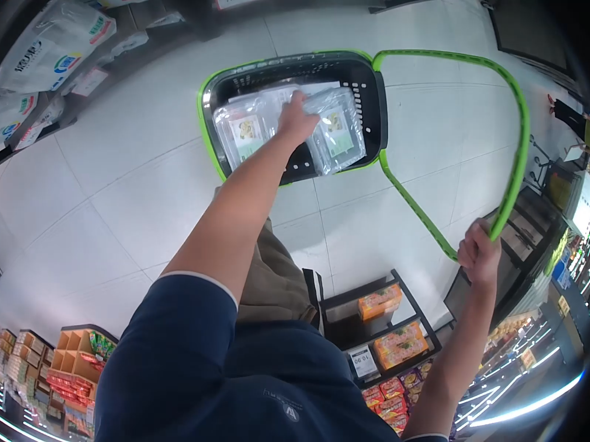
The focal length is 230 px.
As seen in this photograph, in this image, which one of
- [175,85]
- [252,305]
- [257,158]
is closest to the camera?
[257,158]

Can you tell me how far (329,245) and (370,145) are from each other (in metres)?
0.909

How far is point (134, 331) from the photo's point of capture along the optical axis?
0.133m

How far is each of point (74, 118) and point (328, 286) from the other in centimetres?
202.7

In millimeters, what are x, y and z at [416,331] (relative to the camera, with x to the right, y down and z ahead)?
(956, 829, 1403)

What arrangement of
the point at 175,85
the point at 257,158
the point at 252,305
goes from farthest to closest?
the point at 175,85
the point at 252,305
the point at 257,158

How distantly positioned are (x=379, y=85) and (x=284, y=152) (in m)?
0.424

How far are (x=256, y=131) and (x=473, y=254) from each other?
0.531 m

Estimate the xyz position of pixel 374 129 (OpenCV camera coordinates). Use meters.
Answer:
(0.259, -0.290, 0.646)

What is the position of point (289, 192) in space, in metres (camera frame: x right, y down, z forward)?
(-0.030, -0.148, 1.187)

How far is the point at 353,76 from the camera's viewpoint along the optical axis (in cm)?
62.5

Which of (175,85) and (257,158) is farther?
(175,85)

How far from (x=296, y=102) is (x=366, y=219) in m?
1.198

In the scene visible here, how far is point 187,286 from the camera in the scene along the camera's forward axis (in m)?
0.178

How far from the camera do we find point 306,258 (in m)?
1.480

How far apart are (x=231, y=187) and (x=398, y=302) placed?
1.915 meters

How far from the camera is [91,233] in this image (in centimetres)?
103.9

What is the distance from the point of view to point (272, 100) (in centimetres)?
52.6

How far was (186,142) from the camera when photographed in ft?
2.938

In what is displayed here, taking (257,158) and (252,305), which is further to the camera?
(252,305)

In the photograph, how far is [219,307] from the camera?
0.595ft

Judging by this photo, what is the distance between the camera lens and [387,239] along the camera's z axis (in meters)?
1.724
